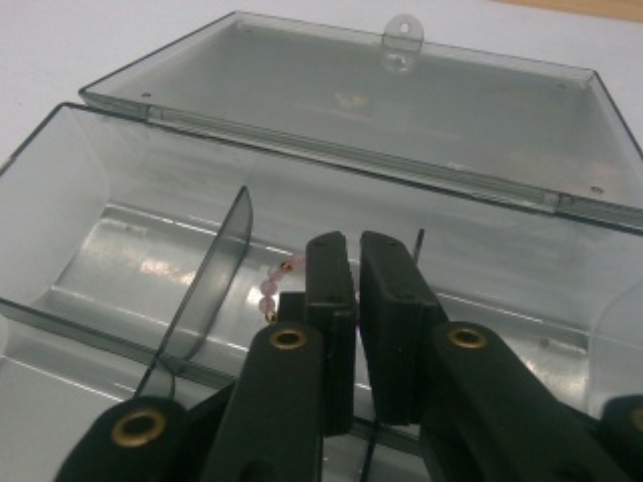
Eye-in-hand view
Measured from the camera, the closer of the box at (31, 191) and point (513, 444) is point (513, 444).
